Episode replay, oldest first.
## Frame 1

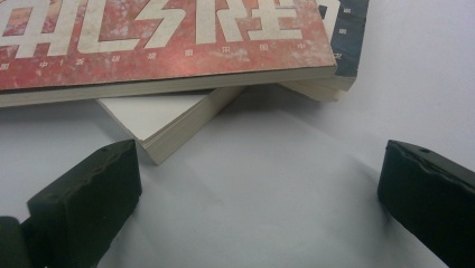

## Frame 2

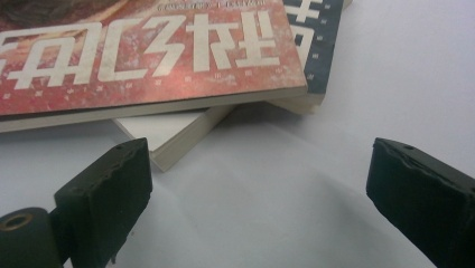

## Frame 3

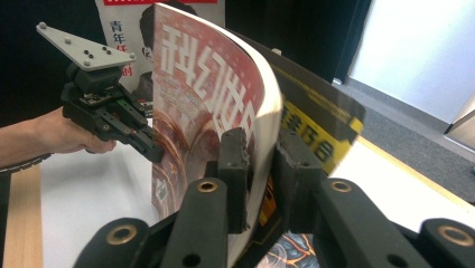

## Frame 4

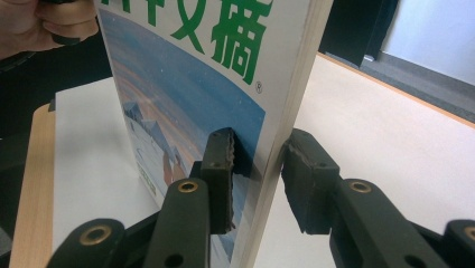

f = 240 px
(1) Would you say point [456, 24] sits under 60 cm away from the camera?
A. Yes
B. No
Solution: B
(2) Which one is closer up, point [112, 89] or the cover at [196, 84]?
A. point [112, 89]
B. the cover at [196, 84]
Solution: B
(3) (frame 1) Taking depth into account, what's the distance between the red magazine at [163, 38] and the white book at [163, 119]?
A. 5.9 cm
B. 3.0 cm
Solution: B
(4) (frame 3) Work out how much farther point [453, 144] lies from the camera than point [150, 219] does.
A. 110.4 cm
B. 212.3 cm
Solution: A
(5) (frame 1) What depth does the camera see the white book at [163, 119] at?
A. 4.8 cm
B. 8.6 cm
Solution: B
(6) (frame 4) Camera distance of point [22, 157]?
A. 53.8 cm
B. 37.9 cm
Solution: B
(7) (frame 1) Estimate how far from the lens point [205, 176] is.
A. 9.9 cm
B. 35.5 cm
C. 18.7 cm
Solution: A
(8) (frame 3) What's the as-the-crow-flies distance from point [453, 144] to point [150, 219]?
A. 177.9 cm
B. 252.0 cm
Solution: A
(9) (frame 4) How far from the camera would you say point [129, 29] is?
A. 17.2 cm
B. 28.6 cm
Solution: A
